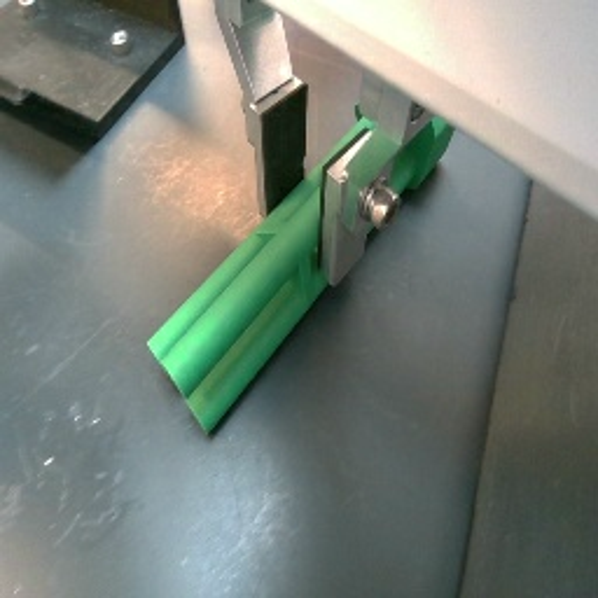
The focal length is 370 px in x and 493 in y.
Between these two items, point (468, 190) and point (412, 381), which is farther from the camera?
point (468, 190)

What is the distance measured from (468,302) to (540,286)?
26 millimetres

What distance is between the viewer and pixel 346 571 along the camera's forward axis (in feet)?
0.364

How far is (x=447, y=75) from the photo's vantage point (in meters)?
0.065

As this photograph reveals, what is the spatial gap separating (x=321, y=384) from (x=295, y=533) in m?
0.039

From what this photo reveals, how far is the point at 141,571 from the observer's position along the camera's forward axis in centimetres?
11.1

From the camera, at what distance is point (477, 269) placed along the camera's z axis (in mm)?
157

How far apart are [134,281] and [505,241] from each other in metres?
0.164

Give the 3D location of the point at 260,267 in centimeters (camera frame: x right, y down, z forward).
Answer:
(-1.1, -0.8, 12.9)

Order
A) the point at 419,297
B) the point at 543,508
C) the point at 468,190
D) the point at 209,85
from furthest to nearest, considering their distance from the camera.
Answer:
the point at 209,85, the point at 468,190, the point at 419,297, the point at 543,508

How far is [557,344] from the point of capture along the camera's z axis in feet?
0.390

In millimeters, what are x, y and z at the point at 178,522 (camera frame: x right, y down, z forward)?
(-37, 54, 117)

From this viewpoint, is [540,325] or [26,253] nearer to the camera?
[540,325]

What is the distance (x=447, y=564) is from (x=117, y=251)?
0.511 feet

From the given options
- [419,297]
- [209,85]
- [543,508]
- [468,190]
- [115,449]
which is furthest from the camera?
[209,85]

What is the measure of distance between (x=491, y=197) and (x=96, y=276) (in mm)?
183

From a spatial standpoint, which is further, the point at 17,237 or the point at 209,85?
the point at 209,85

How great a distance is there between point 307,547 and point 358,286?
0.255ft

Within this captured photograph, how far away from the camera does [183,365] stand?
11.6cm

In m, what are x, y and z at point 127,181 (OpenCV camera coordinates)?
(-0.082, -0.044, 0.180)

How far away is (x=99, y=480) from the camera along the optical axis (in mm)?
122

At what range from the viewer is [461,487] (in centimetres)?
12.1

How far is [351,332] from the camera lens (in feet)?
0.474
